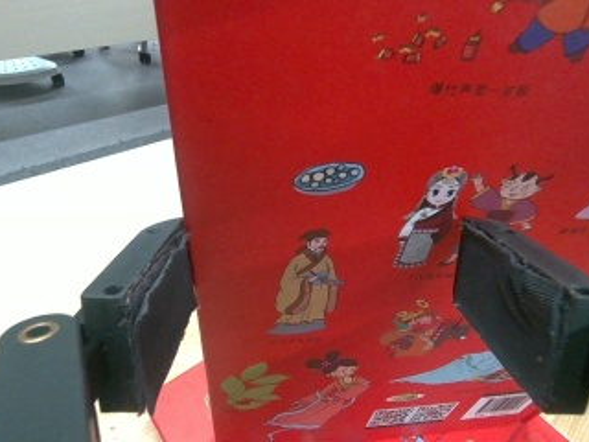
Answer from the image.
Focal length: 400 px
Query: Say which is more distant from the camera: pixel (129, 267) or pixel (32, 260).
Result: pixel (32, 260)
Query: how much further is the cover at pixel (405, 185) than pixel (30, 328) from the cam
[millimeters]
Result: 32 mm
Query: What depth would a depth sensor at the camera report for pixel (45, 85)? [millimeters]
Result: 1703 mm
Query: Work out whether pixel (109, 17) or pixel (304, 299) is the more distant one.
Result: pixel (109, 17)
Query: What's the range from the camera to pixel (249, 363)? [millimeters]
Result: 139 mm
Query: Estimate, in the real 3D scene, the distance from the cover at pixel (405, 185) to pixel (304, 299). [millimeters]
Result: 45 mm
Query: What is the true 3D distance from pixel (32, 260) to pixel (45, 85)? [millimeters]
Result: 1770 mm
